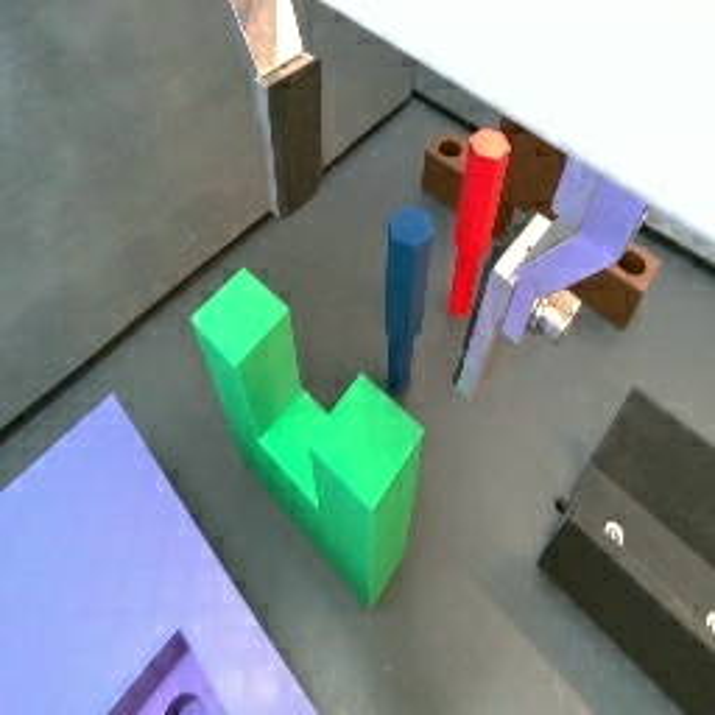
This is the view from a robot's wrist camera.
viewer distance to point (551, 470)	257 mm
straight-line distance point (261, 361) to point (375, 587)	99 mm
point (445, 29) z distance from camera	75 mm
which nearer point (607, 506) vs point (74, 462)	point (74, 462)
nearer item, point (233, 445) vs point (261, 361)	point (261, 361)
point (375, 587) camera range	210 mm
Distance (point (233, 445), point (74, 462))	87 mm
